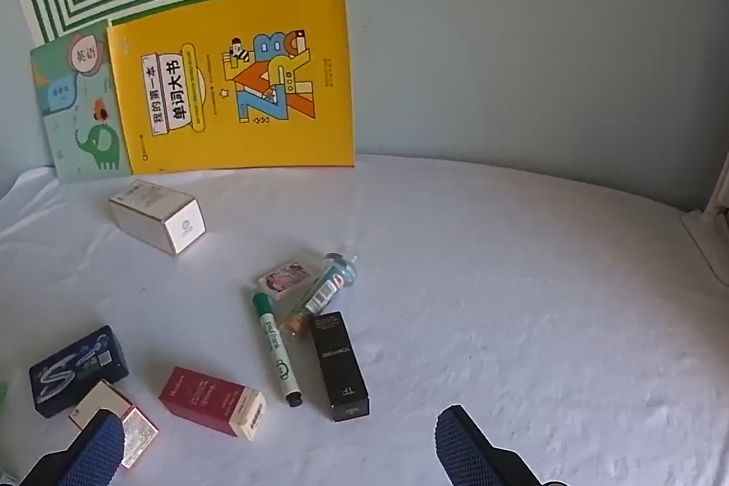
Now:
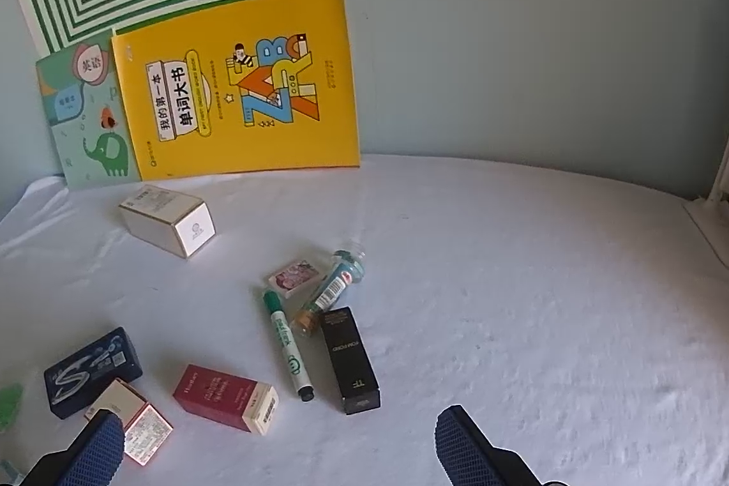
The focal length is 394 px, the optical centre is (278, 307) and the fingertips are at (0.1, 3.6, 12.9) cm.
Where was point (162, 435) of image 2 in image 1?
[147, 438]
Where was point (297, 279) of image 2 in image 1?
[288, 281]
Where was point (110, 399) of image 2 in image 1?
[95, 401]
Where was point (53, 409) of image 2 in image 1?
[38, 407]
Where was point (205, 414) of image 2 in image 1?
[191, 417]
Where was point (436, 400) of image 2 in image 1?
[427, 411]
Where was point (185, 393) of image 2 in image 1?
[171, 396]
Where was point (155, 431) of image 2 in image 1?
[140, 434]
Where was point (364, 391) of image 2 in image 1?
[354, 399]
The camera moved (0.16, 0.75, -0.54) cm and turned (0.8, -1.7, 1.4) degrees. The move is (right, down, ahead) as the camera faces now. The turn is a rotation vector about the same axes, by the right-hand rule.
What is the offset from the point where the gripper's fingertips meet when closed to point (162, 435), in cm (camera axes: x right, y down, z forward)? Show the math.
Match in image 1: (147, 438)
Lens distortion: too large to triangulate
Estimated depth ≈ 26.6 cm
Right of the camera ≈ -8.4 cm
Down from the camera ≈ 9.3 cm
Offset = (right, down, depth) − fingertips = (-8.4, 9.3, 26.6) − (0.1, 3.6, 12.9) = (-8.5, 5.7, 13.7) cm
Between the fingers? no
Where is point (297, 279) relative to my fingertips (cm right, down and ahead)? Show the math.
Match in image 1: (288, 281)
Lens distortion: small
Corrected for the turn = (288, 281) rotated by (-0.8, 1.7, -1.4) degrees = (299, 286)
Disparity in y = 286 − 279 = 7 px, too small to triangulate
Estimated depth ≈ 34.9 cm
Right of the camera = (x − centre x) × depth ÷ focal length = (297 − 278) × 34.9 ÷ 394 = 1.7 cm
Down from the camera = (y − centre y) × depth ÷ focal length = (279 − 307) × 34.9 ÷ 394 = -2.5 cm
Offset = (right, down, depth) − fingertips = (1.7, -2.5, 34.9) − (0.1, 3.6, 12.9) = (1.6, -6.1, 22.0) cm
Between the fingers? no
